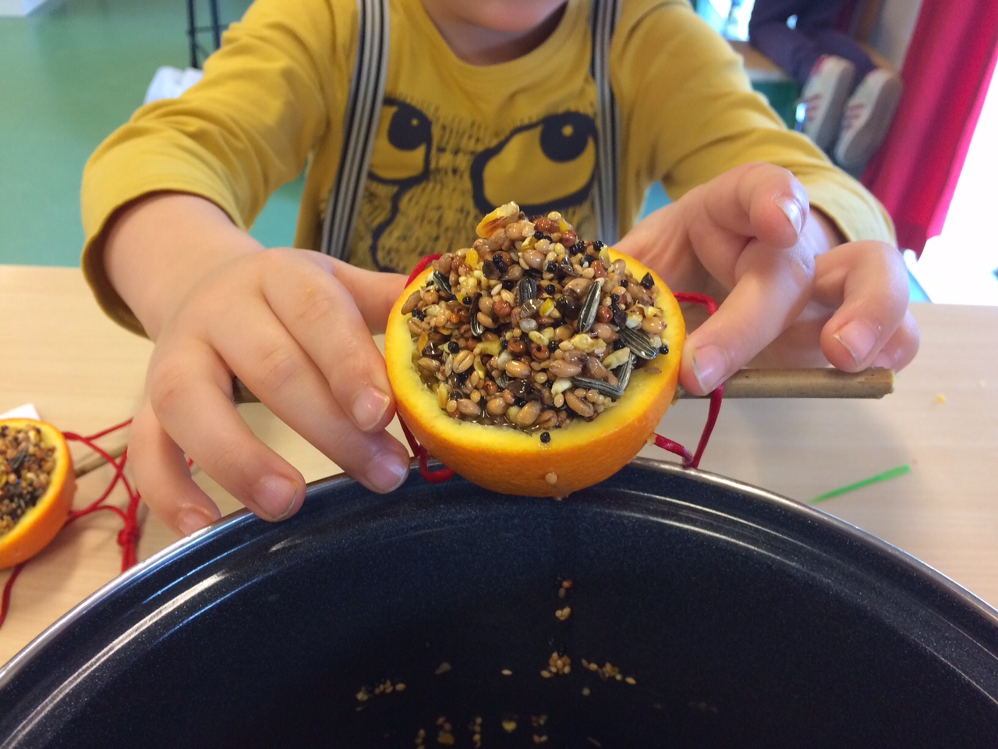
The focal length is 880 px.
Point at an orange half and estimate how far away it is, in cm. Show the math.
Location: (520, 446)
Endpoints: (406, 425), (670, 405)
Apparent size = √((670 − 406)² + (425 − 405)²) = 265 px
Real size ≈ 7.3 cm
Depth = focal length × real size / apparent size = 880 × 7.3 / 265 = 24.2 cm
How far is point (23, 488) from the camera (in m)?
0.33
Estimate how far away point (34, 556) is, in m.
0.33
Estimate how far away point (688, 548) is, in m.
0.27
